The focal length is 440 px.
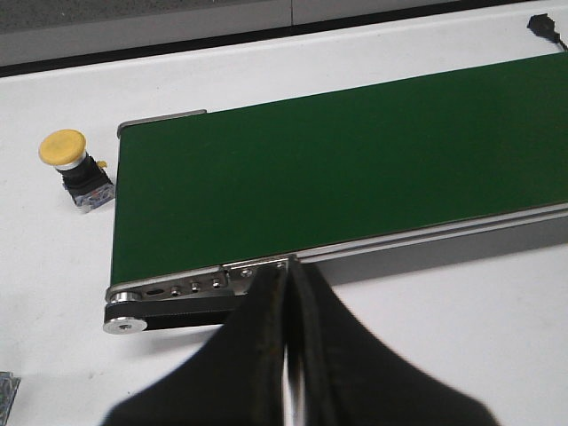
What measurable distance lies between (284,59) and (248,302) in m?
0.476

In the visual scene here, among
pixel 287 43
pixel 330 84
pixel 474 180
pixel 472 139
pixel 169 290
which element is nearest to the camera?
pixel 169 290

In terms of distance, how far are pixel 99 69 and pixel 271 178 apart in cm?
32.0

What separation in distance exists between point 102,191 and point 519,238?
37.4 centimetres

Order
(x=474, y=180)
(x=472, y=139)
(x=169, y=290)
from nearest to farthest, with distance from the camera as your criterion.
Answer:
(x=169, y=290) → (x=474, y=180) → (x=472, y=139)

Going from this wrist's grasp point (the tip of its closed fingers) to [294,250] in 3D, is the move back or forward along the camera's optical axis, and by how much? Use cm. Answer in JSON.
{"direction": "forward", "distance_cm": 19.0}

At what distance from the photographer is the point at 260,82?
50.8 cm

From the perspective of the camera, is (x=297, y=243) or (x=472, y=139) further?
(x=472, y=139)

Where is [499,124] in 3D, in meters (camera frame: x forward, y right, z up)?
(0.361, 0.176, 0.058)

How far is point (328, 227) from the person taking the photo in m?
0.314

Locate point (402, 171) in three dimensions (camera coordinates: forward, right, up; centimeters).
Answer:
(33.9, 9.1, 1.8)

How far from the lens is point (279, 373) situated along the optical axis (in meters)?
0.071

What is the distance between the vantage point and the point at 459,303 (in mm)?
348

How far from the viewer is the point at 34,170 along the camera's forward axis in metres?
0.452

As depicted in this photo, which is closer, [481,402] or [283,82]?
[481,402]

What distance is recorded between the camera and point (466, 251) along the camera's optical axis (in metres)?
0.373

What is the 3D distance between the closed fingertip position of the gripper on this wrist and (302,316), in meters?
0.031

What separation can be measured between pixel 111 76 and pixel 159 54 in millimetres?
64

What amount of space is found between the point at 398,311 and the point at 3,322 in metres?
0.320

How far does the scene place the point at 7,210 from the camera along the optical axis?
42.5 centimetres

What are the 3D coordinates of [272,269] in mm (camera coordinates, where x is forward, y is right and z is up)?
(111, -3, -19)

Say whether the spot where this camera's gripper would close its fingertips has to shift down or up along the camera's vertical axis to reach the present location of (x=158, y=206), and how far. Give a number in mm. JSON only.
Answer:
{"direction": "up", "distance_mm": 24}

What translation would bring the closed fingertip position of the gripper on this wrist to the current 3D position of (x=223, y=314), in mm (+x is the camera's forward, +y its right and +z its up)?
(191, -43, -51)

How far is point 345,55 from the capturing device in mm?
528

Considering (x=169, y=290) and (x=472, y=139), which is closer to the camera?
(x=169, y=290)

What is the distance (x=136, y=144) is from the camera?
0.372 meters

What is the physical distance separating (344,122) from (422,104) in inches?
2.73
